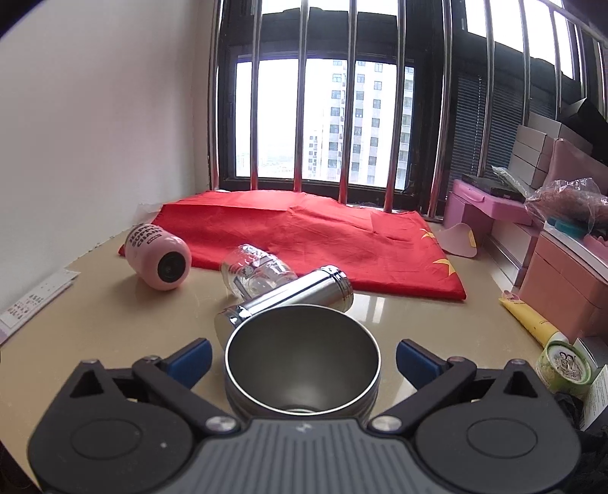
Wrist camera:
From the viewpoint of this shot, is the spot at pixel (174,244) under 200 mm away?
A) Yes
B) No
B

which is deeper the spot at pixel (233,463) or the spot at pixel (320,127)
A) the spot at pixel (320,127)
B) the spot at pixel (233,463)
A

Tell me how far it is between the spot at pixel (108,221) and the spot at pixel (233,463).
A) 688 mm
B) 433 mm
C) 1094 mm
A

